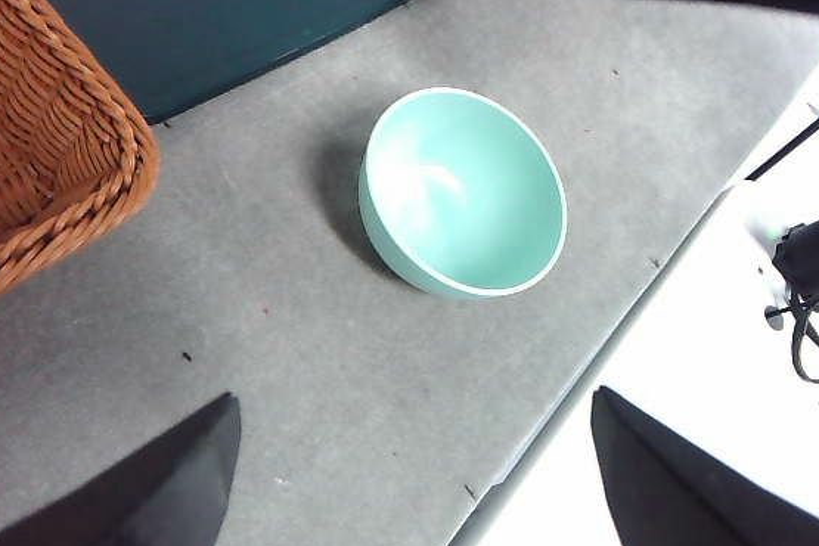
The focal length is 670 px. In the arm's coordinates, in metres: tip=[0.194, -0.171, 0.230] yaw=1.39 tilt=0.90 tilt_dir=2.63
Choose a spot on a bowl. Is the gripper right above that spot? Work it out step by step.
Bowl: pixel (465, 192)
Spot straight below the gripper: (240, 520)
Error right in the image: about 0.111 m
Error up in the image: about 0.188 m
Image right, in the arm's axes = (cos(yaw), sin(yaw)) = (cos(1.39), sin(1.39)) = (0.180, 0.984)
Image up, in the arm's axes = (-sin(yaw), cos(yaw)) = (-0.984, 0.180)
Move = error right * image right + error up * image up = 0.111 * (0.180, 0.984) + 0.188 * (-0.984, 0.180) = (-0.165, 0.143) m
New position = tip + move = (0.194, -0.171) + (-0.165, 0.143) = (0.029, -0.028) m
Length of the move = sqrt((-0.165)^2 + 0.143^2) = 0.218 m
Lined up (within 0.02 m)? 0.218 >= 0.02, so no
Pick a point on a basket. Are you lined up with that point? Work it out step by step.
Basket: pixel (24, 143)
Spot straight below the gripper: (240, 520)
Error right in the image: about -0.118 m
Error up in the image: about 0.149 m
Image right, in the arm's axes = (cos(yaw), sin(yaw)) = (cos(1.39), sin(1.39)) = (0.180, 0.984)
Image up, in the arm's axes = (-sin(yaw), cos(yaw)) = (-0.984, 0.180)
Move = error right * image right + error up * image up = -0.118 * (0.180, 0.984) + 0.149 * (-0.984, 0.180) = (-0.168, -0.089) m
New position = tip + move = (0.194, -0.171) + (-0.168, -0.089) = (0.026, -0.260) m
Length of the move = sqrt((-0.168)^2 + (-0.089)^2) = 0.190 m
Lined up (within 0.02 m)? 0.190 >= 0.02, so no
